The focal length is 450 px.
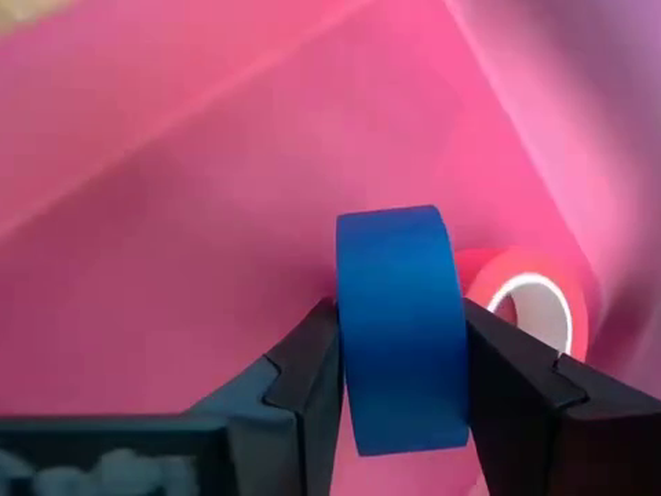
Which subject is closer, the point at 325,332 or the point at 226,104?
the point at 325,332

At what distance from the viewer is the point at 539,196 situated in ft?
0.595

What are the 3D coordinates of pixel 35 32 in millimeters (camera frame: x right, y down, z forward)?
(-74, -54, 117)

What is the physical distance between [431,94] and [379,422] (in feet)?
0.390

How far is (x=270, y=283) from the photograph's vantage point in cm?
14.0

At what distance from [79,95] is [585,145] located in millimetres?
174

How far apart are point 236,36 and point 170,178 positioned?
47mm

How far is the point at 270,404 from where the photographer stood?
0.062 meters

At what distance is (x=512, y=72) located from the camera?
170 millimetres

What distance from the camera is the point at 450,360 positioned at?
8.8 centimetres

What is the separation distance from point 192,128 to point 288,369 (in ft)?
0.285

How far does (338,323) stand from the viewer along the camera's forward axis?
0.093m

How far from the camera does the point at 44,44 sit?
0.118 meters

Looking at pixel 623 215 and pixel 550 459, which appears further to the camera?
pixel 623 215

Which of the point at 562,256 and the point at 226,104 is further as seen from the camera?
the point at 562,256

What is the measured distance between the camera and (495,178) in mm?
173

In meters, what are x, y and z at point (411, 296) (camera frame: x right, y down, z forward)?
(0.016, 0.010, 0.090)

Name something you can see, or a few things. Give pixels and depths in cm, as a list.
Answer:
- blue tape roll (400,324): 8.9 cm
- red-pink tape roll (530,310): 16.1 cm
